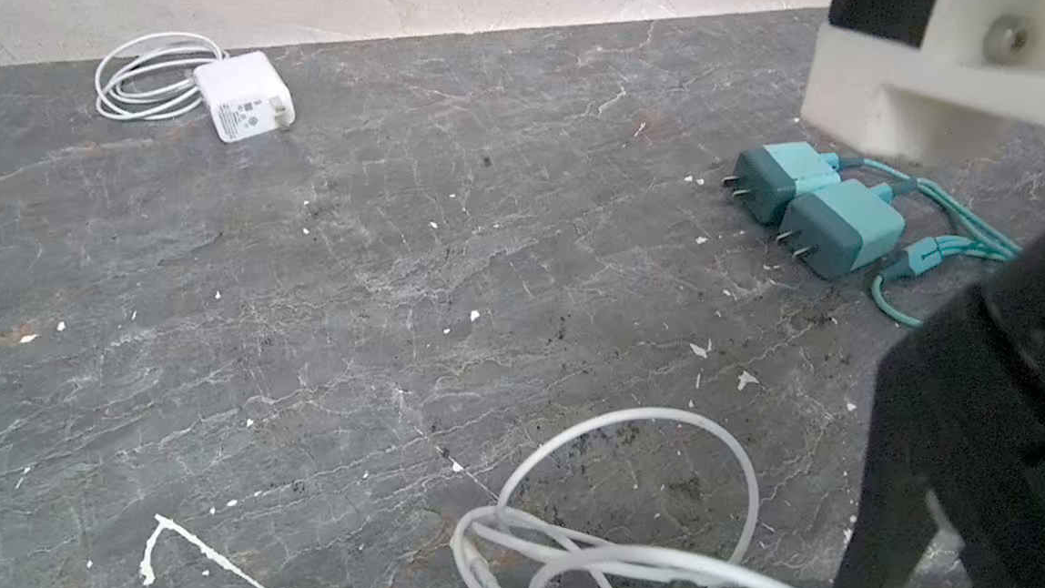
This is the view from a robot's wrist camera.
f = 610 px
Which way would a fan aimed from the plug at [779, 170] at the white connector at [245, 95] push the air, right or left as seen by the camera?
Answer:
left
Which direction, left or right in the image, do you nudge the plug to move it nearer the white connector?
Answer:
left
